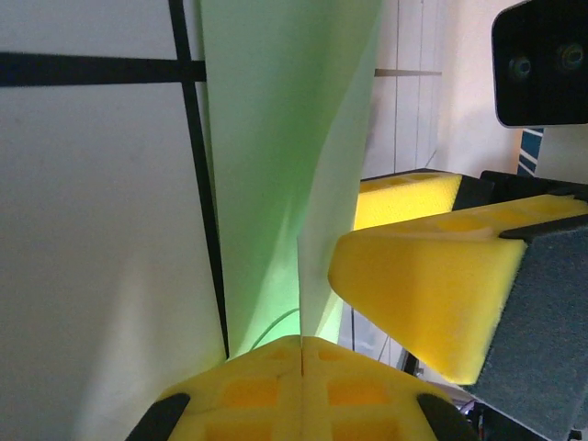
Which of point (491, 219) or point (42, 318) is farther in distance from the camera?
point (491, 219)

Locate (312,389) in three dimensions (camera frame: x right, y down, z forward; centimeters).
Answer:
(0.4, 3.0, 6.6)

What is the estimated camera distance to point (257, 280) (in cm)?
10.2

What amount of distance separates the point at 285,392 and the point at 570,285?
63 mm

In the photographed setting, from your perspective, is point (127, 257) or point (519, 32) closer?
point (127, 257)

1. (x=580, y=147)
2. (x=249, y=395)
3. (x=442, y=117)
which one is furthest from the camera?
(x=442, y=117)

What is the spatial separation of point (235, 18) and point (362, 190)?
0.229 ft

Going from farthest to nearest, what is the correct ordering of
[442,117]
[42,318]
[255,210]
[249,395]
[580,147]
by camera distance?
[442,117]
[580,147]
[255,210]
[249,395]
[42,318]

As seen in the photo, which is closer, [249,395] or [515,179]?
[249,395]

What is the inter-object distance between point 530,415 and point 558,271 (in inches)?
1.36

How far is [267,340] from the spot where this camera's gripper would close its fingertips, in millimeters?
18

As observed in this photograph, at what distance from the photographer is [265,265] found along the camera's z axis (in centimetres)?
10.4

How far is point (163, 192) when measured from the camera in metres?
0.068

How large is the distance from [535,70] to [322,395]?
5.11 inches

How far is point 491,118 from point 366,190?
1.624 feet

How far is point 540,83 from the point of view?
0.409 feet

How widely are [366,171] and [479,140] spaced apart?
1.418 ft

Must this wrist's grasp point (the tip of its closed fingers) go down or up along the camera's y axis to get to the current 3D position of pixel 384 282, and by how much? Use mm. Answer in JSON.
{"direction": "up", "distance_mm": 20}

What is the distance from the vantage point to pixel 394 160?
0.256 m

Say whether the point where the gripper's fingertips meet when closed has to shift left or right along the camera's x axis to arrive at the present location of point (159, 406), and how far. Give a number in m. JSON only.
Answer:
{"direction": "left", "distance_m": 0.024}

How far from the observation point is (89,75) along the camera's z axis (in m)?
0.053

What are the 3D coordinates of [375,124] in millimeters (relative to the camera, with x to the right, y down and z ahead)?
(45, -54, 198)

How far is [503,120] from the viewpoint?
0.140 metres

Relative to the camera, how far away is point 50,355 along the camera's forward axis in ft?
0.170

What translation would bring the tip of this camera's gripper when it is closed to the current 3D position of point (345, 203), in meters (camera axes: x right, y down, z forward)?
(0.015, -0.040, 0.016)

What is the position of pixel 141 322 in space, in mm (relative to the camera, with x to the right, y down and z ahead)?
(-28, 18, 66)

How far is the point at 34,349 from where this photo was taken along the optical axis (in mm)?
50
